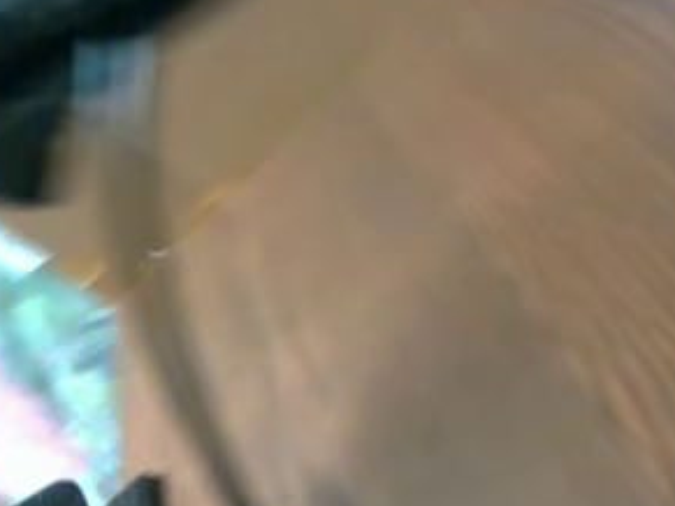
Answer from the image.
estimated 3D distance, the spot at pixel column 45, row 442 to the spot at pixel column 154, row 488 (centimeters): 52
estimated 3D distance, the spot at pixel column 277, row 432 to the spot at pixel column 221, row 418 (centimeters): 9
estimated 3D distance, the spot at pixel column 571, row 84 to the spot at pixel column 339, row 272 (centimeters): 27
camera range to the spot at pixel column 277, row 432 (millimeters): 661
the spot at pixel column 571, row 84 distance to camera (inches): 25
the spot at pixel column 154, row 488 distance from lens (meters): 0.73
